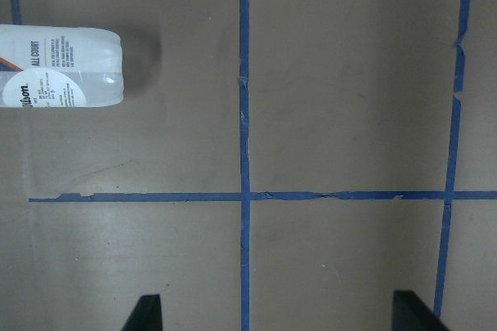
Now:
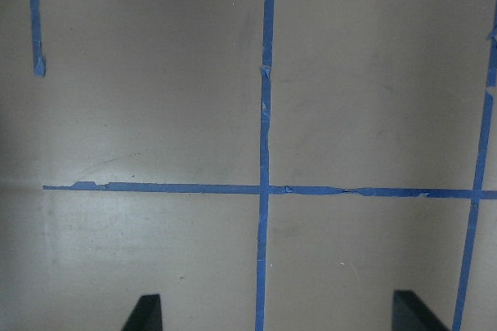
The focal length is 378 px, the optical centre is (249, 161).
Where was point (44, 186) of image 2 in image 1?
[30, 199]
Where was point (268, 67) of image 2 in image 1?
[245, 78]
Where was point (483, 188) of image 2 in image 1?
[455, 189]
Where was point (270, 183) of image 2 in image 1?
[251, 190]
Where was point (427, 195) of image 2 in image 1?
[401, 197]
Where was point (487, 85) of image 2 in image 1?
[455, 90]
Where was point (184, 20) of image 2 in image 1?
[163, 35]
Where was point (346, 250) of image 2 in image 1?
[326, 253]
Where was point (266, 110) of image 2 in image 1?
[244, 120]
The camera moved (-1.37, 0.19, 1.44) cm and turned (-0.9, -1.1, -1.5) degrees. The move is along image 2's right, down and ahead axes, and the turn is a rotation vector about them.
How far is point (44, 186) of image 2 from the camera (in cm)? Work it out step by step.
In image 1: (30, 199)
Lens distortion: small
With the camera's turn undone = (30, 199) rotated by (0.9, 1.1, 1.5) degrees = (39, 187)
Disparity in x = 39 − 44 = -5 px, too small to triangulate
Depth ≈ 42.7 cm
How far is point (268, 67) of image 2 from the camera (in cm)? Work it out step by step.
In image 1: (245, 78)
Lens distortion: small
With the camera's turn undone = (245, 78) rotated by (0.9, 1.1, 1.5) degrees = (255, 72)
Disparity in x = 255 − 268 = -13 px
Pixels from centre = 255 − 249 = 6 px
Depth = (focal length × move right − pixels from centre × move ahead) ÷ disparity = (378 × (-1.37) − 6 × 1.44) ÷ (-13) = (-517.86 − 8.64) ÷ (-13) = -526.5 ÷ (-13) = 40.5 cm
